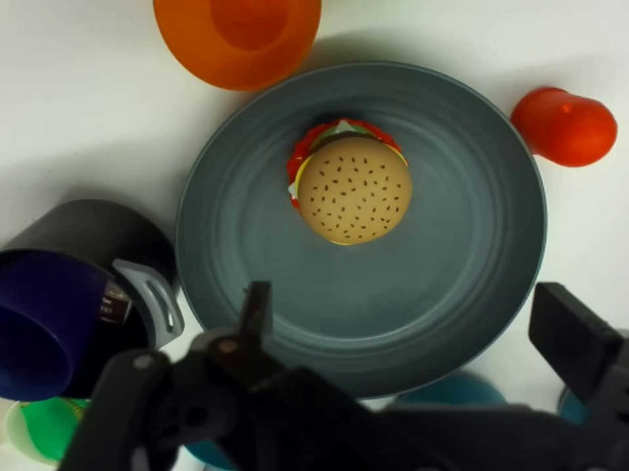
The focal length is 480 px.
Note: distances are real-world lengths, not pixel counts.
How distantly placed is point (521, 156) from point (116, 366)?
279mm

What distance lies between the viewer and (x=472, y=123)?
312 mm

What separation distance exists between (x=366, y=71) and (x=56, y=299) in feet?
0.73

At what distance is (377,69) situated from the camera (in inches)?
11.16

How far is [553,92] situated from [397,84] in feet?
0.34

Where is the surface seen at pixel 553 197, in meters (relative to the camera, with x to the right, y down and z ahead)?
(0.176, -0.028, 0.359)

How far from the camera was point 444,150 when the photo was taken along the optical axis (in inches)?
13.04

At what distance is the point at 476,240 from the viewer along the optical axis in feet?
1.18

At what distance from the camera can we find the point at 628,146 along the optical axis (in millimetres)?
345

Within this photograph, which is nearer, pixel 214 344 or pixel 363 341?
pixel 214 344

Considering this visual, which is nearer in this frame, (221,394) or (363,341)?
(221,394)

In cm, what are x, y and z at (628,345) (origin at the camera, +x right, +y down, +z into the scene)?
(7.6, 2.6, 11.7)

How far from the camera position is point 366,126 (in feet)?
1.01

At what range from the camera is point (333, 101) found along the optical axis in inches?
12.21

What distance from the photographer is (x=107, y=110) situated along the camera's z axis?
0.32m

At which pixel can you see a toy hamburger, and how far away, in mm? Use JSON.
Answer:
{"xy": [354, 189], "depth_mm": 272}

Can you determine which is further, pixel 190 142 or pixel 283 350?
pixel 283 350

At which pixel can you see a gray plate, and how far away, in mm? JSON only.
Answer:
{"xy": [451, 254], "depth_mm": 366}

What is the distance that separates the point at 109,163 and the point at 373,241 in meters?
0.20
